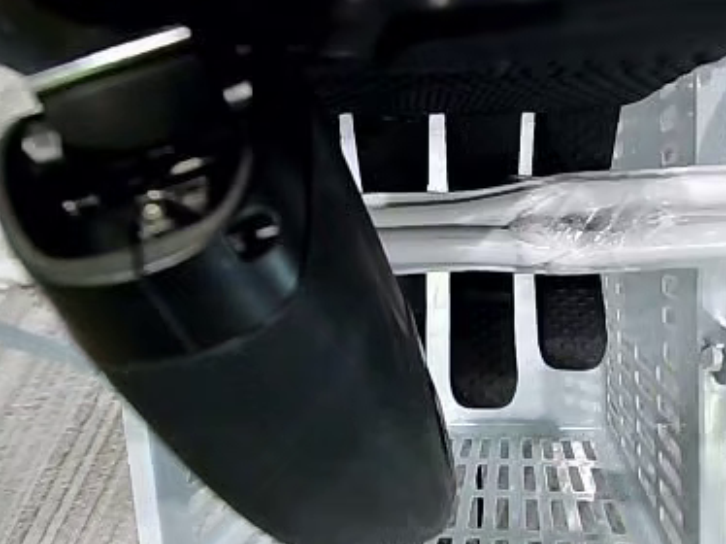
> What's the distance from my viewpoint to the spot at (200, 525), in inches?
around 11.5 in
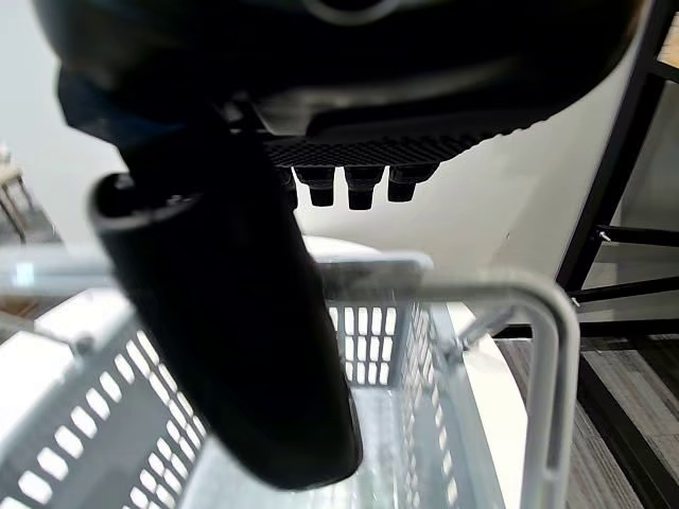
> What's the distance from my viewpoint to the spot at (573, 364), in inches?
around 4.6 in
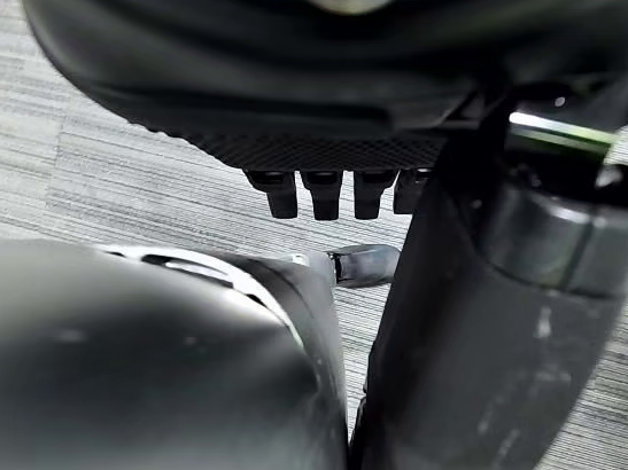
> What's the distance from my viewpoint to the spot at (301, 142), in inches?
around 3.2 in
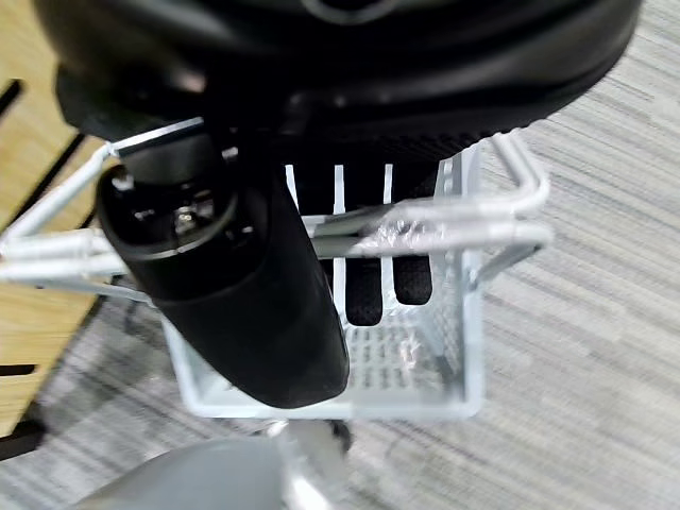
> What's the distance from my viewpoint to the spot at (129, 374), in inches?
around 22.9 in
